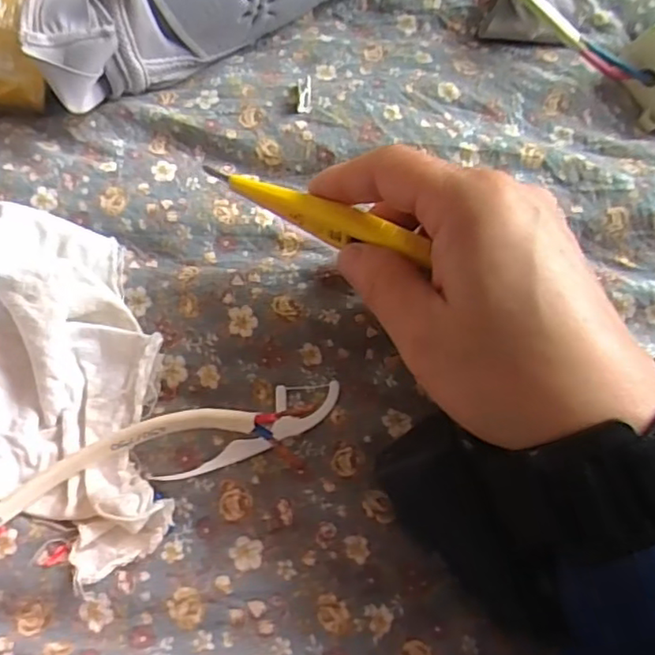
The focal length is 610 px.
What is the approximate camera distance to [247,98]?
0.975ft

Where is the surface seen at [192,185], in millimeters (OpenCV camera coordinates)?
(-62, -65, 281)

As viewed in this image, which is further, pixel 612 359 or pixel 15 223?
pixel 15 223

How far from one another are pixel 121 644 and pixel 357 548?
0.085 metres

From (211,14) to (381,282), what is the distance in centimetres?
16.7

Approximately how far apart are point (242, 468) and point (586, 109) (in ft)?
0.786

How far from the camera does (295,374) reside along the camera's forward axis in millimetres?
252

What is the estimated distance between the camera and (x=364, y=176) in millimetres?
218

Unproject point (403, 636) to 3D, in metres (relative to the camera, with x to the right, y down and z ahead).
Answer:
(0.027, 0.108, 0.215)

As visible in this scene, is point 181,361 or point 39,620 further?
point 181,361

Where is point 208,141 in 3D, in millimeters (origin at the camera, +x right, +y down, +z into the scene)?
(-56, -88, 290)

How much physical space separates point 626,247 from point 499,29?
0.439 feet

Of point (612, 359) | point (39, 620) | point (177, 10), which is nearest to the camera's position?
point (612, 359)

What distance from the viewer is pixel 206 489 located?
22.6cm

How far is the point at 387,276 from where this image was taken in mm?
213

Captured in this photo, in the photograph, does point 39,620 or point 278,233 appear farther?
point 278,233

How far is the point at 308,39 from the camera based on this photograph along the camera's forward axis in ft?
1.050

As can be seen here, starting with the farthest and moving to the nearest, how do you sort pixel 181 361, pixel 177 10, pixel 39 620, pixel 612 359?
pixel 177 10 > pixel 181 361 > pixel 39 620 > pixel 612 359

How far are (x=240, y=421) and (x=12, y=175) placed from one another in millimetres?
160

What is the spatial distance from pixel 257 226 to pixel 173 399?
3.31 inches

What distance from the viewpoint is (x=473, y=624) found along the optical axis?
21.7cm

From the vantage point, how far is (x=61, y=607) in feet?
0.684

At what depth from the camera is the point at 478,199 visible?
0.182m
